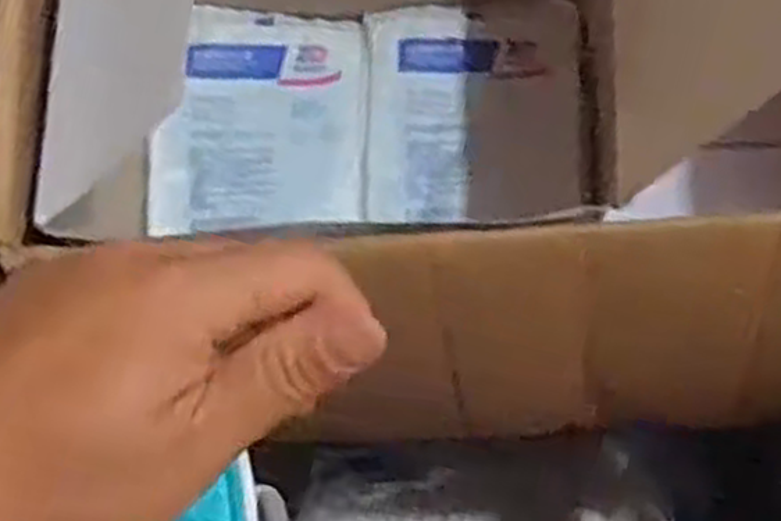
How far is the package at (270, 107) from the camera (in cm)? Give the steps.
Opposite edges: (252, 10), (252, 230)
True span ~ 13.3 cm
Span in pixels = 230 - 10 = 220 px
Focal length ~ 1050 px
Distance = focal length * true span / span in pixels = 1050 * 13.3 / 220 = 63.5 cm
